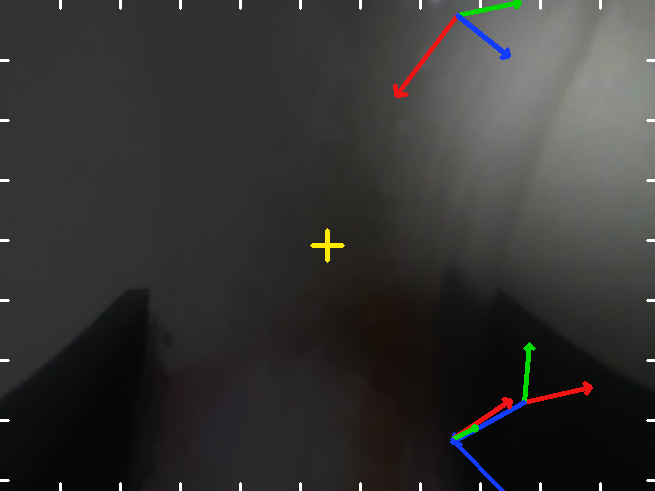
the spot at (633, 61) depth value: 10.2 cm.
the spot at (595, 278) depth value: 11.4 cm.
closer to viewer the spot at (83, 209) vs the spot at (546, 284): The spot at (546, 284).
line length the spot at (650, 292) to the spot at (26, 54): 15.6 cm.
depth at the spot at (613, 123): 10.6 cm.
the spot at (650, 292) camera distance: 11.0 cm.
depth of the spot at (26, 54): 17.4 cm.
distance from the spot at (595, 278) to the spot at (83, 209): 12.8 cm.
